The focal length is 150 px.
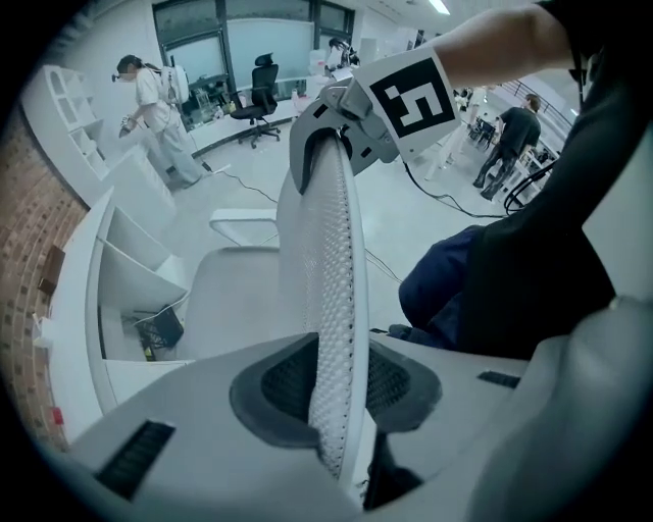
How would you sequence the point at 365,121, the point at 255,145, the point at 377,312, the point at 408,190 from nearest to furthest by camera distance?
the point at 365,121 → the point at 377,312 → the point at 408,190 → the point at 255,145

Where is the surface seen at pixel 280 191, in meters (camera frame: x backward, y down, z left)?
(-1.311, -0.614, 0.447)

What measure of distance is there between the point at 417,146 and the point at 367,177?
1620mm

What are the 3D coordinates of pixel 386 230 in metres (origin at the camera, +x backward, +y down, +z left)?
(-1.178, -0.217, -0.457)

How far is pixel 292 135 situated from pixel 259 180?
1.545 m

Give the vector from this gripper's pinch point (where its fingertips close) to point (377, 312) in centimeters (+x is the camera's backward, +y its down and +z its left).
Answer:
(-77.8, 28.0, -28.5)

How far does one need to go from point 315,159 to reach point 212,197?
5.410 ft

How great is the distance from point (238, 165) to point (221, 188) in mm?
422

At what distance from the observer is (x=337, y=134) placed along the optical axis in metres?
0.140

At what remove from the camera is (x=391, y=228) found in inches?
46.86

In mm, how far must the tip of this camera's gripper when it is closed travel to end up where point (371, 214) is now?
1264

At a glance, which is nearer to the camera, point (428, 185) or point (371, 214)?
point (371, 214)

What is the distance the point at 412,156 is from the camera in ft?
0.360

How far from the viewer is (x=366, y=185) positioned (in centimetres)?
143.1

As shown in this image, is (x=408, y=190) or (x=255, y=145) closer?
(x=408, y=190)

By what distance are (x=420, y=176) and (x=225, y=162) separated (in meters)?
2.461

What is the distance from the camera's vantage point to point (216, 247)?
1.010 metres

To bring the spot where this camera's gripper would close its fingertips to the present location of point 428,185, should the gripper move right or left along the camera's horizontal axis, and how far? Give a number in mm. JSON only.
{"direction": "right", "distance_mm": 1187}

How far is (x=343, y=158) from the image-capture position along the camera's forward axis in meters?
0.124

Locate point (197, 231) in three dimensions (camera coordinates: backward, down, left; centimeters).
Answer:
(-106.1, -22.1, 111.0)

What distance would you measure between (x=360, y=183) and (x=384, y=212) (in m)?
0.428

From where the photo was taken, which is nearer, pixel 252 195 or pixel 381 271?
pixel 381 271

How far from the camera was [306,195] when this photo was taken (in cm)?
17.4

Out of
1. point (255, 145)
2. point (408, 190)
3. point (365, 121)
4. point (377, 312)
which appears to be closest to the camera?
point (365, 121)

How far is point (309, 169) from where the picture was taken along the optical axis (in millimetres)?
170

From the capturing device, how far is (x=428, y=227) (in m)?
1.236

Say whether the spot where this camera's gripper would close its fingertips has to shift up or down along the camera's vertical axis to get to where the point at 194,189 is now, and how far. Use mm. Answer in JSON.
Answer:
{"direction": "up", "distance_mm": 828}
